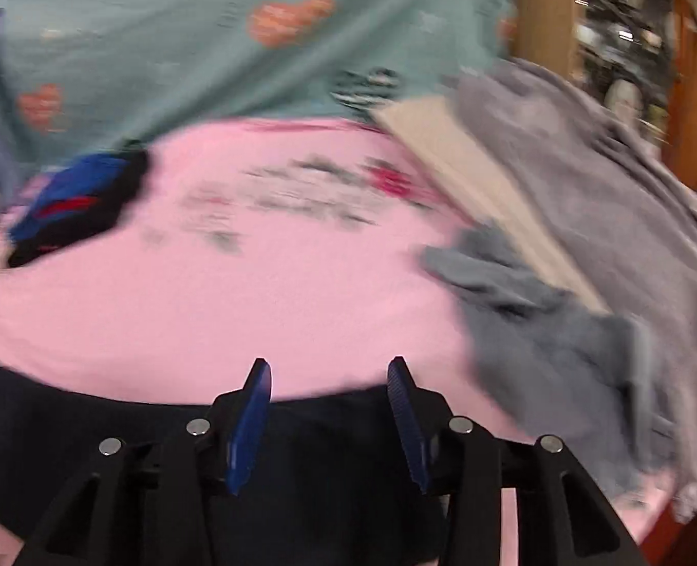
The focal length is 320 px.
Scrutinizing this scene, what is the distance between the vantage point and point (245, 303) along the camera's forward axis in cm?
28.7

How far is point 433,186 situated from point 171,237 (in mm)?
391

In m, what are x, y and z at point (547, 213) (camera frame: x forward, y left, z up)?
(0.292, -0.220, 0.076)

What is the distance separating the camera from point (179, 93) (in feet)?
1.55

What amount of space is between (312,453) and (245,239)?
257mm

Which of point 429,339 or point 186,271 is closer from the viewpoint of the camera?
point 429,339

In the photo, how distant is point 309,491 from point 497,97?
19.82 inches

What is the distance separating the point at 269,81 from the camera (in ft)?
1.73

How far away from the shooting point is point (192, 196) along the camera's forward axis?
1.352 ft

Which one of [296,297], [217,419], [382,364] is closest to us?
[217,419]

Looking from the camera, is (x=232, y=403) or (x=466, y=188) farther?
(x=466, y=188)

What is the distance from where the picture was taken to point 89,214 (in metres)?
0.35

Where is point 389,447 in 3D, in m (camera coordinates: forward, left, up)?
(0.177, -0.026, -0.102)

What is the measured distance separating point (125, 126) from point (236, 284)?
1.710 feet

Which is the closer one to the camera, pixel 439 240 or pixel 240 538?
pixel 240 538

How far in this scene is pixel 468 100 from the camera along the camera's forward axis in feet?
1.30

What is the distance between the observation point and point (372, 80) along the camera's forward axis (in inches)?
22.92

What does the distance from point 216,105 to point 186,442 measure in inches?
25.67

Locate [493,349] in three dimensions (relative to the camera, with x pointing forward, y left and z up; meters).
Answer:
(0.235, -0.119, -0.054)

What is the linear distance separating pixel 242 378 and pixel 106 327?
0.565ft

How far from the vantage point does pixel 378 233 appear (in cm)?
37.4

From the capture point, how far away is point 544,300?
0.769ft

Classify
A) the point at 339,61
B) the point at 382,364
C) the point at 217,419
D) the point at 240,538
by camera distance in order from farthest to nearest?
the point at 339,61 → the point at 382,364 → the point at 240,538 → the point at 217,419
